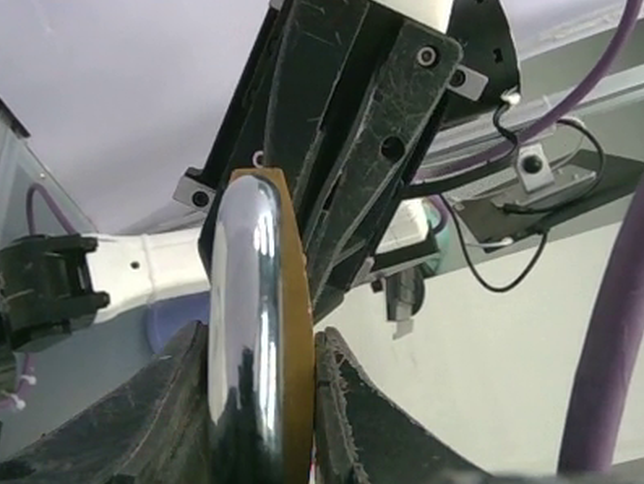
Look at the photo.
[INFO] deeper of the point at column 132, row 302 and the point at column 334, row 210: point at column 132, row 302
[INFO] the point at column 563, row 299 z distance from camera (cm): 275.6
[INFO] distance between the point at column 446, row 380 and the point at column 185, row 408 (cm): 266.2
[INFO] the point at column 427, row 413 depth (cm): 260.4
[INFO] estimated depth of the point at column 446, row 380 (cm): 266.5
